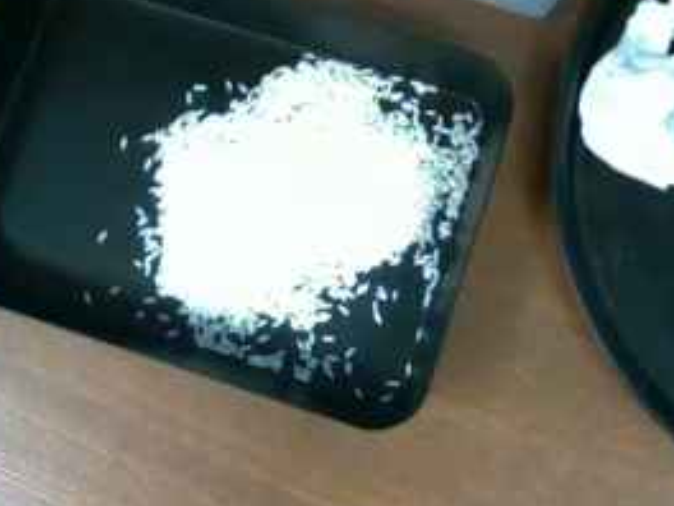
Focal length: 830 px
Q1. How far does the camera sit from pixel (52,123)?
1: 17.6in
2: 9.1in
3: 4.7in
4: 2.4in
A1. 1

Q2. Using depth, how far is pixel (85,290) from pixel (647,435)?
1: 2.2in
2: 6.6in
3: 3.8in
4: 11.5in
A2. 4

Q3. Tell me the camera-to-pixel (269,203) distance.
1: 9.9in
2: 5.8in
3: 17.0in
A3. 3

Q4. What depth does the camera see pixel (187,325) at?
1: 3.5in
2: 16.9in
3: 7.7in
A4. 2

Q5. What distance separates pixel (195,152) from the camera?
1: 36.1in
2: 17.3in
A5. 2

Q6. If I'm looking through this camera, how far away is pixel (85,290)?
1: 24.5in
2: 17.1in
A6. 2

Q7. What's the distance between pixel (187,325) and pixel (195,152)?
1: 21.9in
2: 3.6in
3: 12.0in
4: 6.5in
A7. 2

